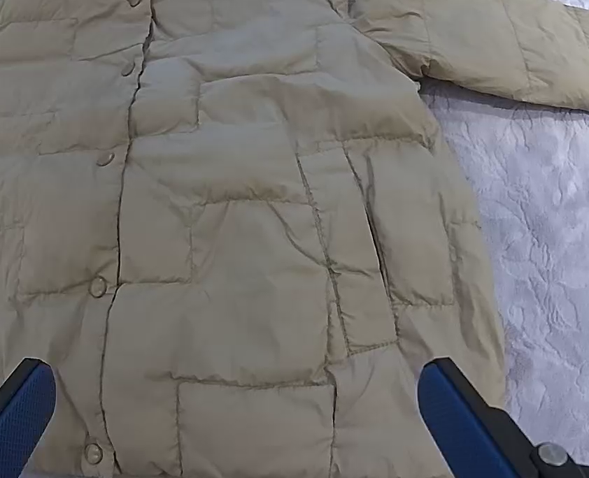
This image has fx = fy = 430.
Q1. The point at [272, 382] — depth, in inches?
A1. 10 inches

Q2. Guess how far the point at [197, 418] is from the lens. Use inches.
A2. 10 inches

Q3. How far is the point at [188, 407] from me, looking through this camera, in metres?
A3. 0.26 metres

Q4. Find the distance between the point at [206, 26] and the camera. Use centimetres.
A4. 37 centimetres

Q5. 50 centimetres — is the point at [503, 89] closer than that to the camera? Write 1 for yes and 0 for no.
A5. 1

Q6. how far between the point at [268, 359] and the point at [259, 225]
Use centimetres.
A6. 9 centimetres

